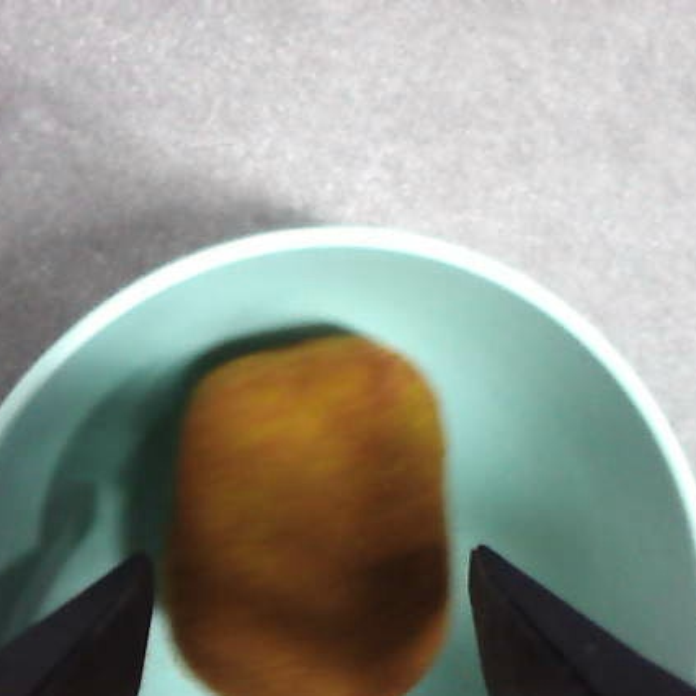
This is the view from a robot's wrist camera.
the golden oval fruit relative offset (hand frame):
Left 2 millimetres; up 14 millimetres; forward 2 millimetres
